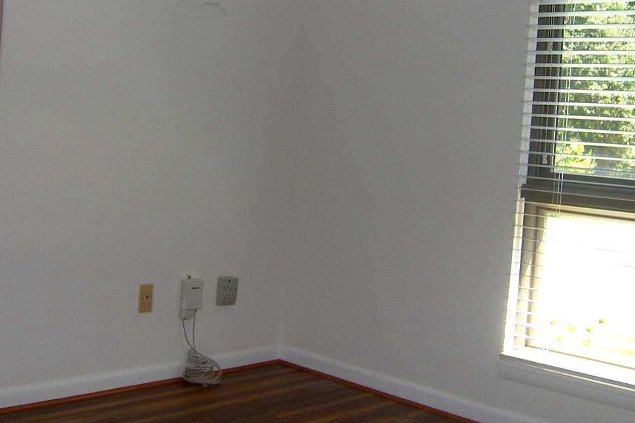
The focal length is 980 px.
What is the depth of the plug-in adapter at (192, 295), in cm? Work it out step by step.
Edges: (190, 276), (188, 319)
Physical size ≈ 18.0 cm
Size in the image = √((190 - 188)² + (319 - 276)²) = 43 px
Distance = focal length × physical size / size in the image = 980 × 18.0 / 43 = 410.2 cm
